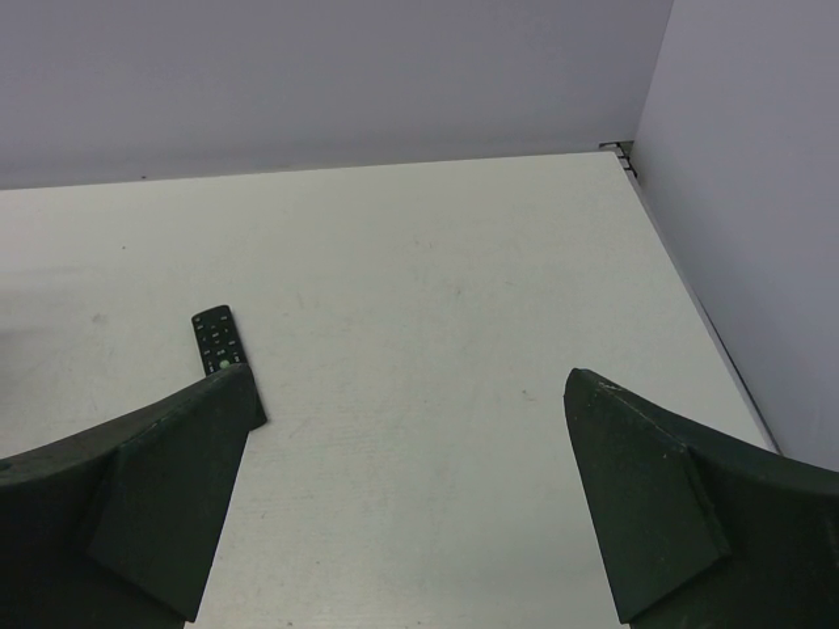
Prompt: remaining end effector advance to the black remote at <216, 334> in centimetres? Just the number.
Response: 22.4

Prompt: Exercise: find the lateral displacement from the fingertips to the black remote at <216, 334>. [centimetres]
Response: 19.1 left

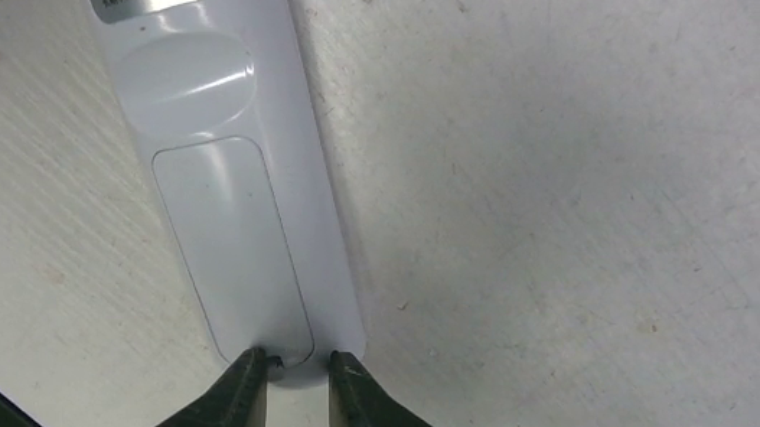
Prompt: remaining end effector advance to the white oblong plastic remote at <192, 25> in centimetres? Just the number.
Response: 3.1

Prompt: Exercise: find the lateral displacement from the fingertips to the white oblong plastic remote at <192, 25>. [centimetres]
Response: 2.0 left

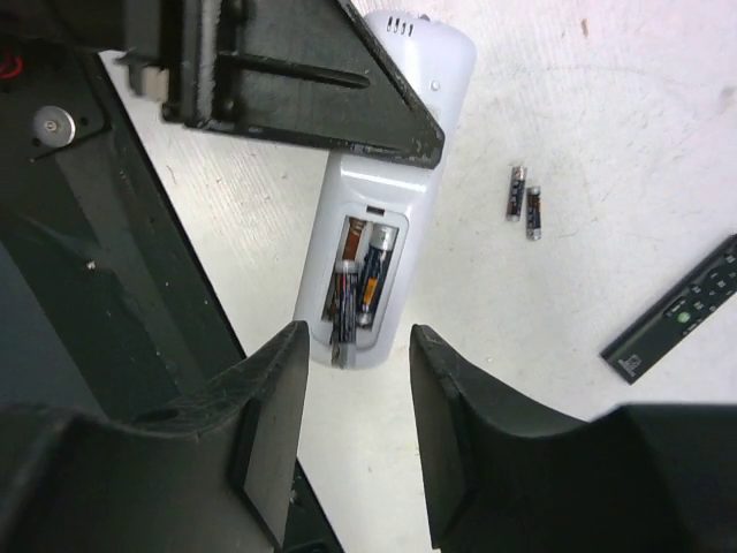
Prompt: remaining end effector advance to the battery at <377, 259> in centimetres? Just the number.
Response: 3.8

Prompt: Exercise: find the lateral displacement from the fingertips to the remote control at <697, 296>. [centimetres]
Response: 28.2 right

